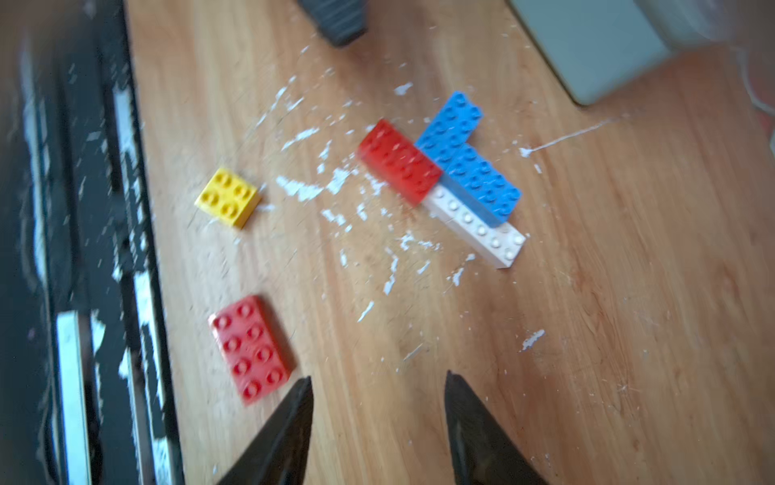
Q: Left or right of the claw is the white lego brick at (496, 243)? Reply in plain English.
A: To grasp the white lego brick at (496, 243), the jaws have to slide right.
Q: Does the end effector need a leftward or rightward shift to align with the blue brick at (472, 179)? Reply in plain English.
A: With respect to the fingers, the blue brick at (472, 179) is located on the right.
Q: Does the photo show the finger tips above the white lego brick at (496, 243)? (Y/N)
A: N.
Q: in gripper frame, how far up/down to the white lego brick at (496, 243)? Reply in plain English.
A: The gripper's vertical error to the white lego brick at (496, 243), expressed in its own frame, is 2.5 centimeters down.
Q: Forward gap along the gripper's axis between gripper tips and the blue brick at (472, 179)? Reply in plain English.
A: For the fingertips to be even with the blue brick at (472, 179), the arm must advance 16.5 centimeters.
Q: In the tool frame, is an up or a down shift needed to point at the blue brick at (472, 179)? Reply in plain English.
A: In the gripper's frame, the vertical direction toward the blue brick at (472, 179) is up.
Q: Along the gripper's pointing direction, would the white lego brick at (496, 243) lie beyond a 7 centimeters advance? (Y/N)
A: Y
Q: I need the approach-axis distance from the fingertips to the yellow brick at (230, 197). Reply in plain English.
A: The approach depth from the fingertips to the yellow brick at (230, 197) is about 13.3 centimeters.
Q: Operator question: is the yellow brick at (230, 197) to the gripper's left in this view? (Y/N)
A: Y
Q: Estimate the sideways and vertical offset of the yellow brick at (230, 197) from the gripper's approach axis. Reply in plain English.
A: In the gripper frame, pointing the fingers straight at the yellow brick at (230, 197) calls for a shift of 11.5 centimeters left and 2.1 centimeters up.
